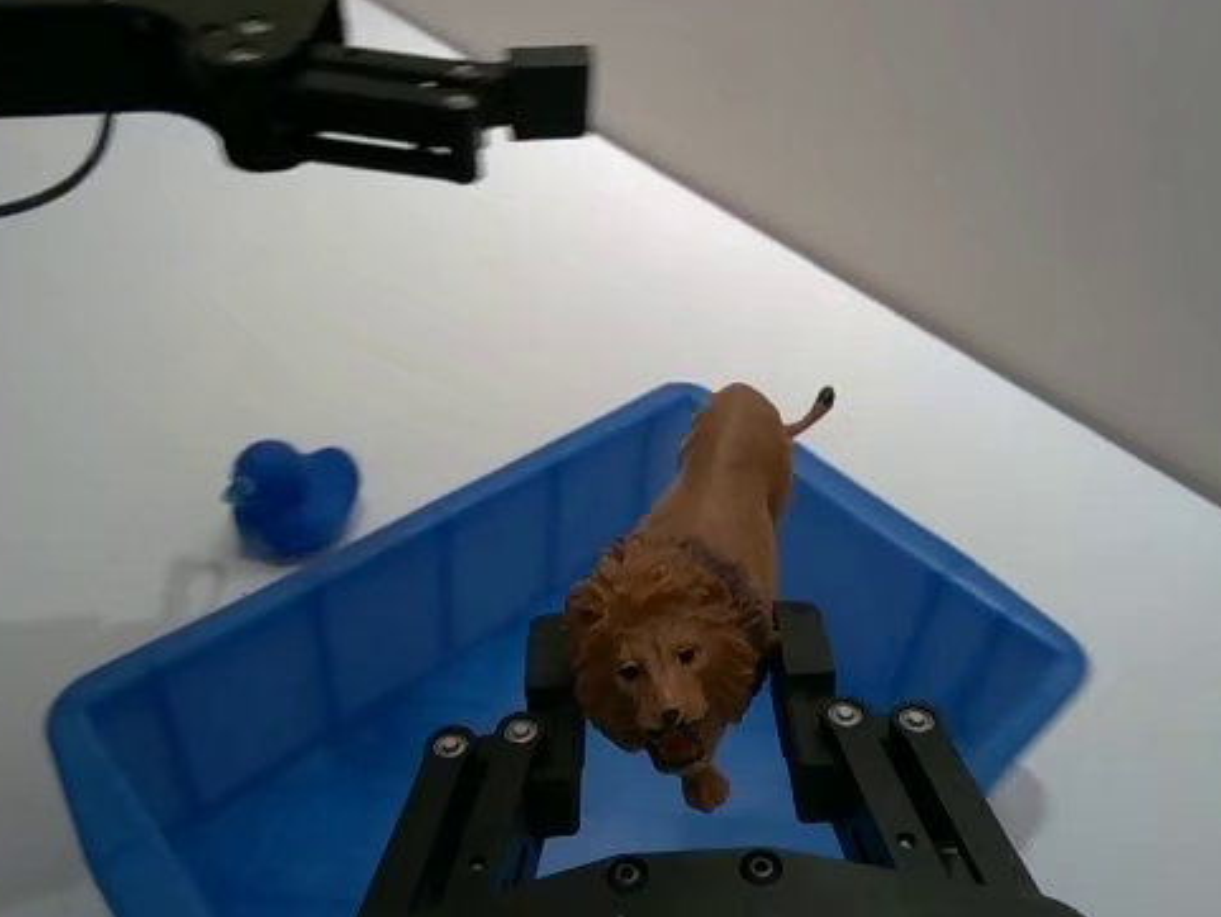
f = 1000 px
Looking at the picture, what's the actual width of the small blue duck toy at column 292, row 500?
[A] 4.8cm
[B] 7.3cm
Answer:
A
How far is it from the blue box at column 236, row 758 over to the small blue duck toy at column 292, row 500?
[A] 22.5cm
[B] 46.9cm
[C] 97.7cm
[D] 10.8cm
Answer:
D
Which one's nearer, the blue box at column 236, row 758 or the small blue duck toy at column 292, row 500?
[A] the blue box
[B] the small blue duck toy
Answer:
A
